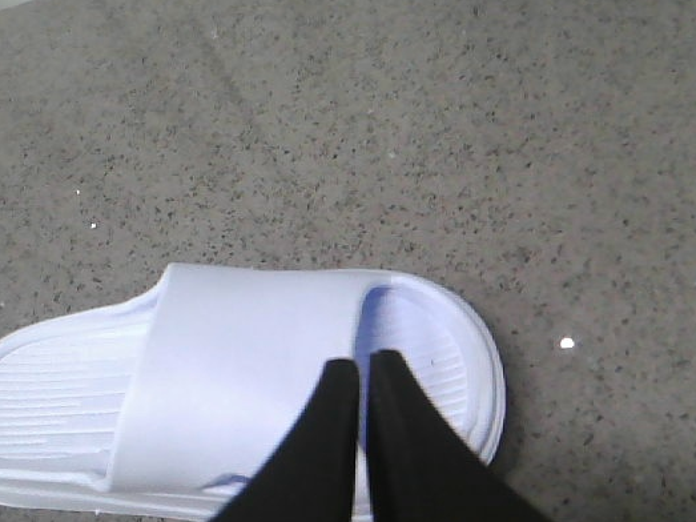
How far away does the spot at pixel column 157, row 472 sit from the point where this was shot, in inches? Number only.
8.8

If you measured from the camera, how much farther would the spot at pixel column 559, row 262 be than the spot at pixel column 193, row 386, in inches? Number only.
1.7

Estimate the true distance between the spot at pixel column 157, row 472 and the spot at pixel column 559, row 262. Give it in inches. Number only.
6.7

Measure how far the spot at pixel column 193, row 386 and the spot at pixel column 566, row 131 are from each other. Give it in inches. Number only.
8.0

what depth is the spot at pixel column 566, row 131 at
Give it in inches. Number only.
11.9

Is the distance from the camera to the spot at pixel column 603, row 265 smaller than the distance from the camera to the spot at pixel column 363, row 16? True or false?
True.

